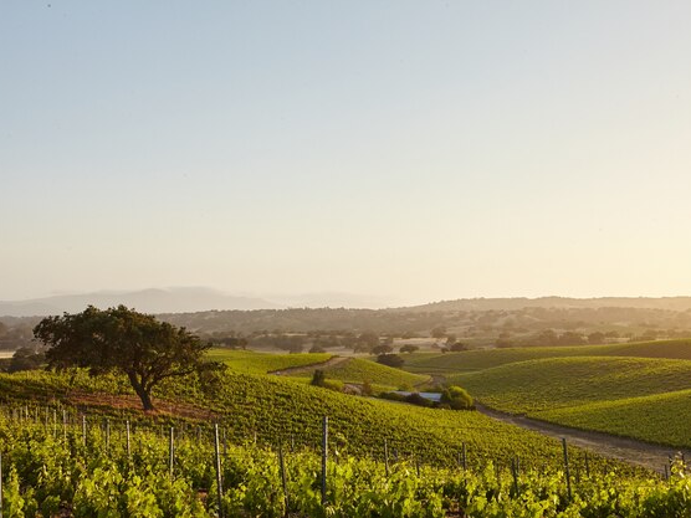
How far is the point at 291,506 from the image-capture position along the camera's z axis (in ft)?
56.9

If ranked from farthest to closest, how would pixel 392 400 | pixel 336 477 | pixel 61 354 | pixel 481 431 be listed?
pixel 392 400
pixel 481 431
pixel 61 354
pixel 336 477

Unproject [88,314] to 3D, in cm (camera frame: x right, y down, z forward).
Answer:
(-1920, 420, 4807)

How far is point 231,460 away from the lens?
72.0 ft

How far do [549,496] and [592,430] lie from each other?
152ft

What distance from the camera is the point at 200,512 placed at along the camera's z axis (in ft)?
49.1

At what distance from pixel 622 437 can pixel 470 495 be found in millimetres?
43375

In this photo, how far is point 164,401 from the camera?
52803mm

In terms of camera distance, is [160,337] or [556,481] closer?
[556,481]

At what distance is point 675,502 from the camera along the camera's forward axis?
1563cm

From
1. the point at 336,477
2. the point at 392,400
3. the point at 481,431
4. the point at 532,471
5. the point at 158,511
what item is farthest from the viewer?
the point at 392,400

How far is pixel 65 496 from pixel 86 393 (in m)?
35.8

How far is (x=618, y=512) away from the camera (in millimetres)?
18301

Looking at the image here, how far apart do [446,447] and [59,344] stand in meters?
29.6

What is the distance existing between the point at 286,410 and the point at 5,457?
3288cm

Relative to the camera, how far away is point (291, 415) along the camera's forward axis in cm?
5304

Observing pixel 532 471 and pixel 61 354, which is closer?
pixel 532 471

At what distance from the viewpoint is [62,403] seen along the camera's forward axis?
47770 mm

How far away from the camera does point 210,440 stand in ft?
135

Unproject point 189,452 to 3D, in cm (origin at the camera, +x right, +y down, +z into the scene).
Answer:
(-573, 713, 2351)

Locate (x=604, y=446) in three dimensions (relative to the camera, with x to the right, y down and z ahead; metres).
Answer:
(21.60, 15.65, 52.40)

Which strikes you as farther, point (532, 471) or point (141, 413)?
point (141, 413)

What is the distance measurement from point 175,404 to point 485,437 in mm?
25791
